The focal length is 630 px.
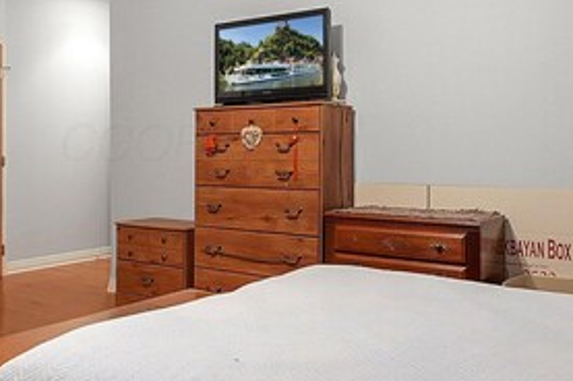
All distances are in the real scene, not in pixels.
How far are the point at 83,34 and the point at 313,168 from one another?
3.81m

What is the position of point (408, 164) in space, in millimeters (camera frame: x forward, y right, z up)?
(3596, 644, 155)

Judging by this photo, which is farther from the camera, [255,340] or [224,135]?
[224,135]

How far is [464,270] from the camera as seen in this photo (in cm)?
295

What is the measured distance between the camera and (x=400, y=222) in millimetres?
3110

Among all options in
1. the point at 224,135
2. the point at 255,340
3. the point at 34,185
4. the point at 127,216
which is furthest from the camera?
the point at 34,185

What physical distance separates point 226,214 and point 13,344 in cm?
195

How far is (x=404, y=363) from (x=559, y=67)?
240 centimetres

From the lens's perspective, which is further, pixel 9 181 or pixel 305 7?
pixel 9 181

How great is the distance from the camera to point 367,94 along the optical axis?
3.71m

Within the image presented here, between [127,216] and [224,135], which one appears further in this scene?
[127,216]

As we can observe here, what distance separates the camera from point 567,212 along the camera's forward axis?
10.5 ft

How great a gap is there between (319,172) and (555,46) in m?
1.27

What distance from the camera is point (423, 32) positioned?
11.5 ft

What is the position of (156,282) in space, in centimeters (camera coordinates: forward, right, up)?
(400, -85, -58)

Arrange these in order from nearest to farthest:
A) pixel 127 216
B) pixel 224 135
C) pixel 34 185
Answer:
pixel 224 135 → pixel 127 216 → pixel 34 185

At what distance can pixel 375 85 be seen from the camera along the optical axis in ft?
12.1

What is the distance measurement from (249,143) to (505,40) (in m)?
1.41

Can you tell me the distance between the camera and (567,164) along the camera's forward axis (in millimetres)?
3201

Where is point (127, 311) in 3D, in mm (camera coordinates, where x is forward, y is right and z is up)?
(2026, -527, -391)

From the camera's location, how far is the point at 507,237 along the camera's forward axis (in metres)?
3.34

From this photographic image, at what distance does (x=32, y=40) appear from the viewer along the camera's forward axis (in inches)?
219

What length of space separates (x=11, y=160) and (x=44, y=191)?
479 millimetres
